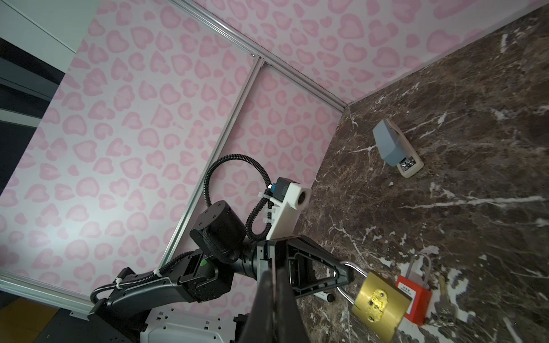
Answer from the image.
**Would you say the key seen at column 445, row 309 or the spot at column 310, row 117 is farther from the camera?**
the spot at column 310, row 117

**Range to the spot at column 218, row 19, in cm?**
70.9 cm

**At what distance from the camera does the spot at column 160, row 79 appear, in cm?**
70.6 cm

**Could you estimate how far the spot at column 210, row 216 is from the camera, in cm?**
28.7 cm

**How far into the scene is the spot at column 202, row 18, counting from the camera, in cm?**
70.8 cm

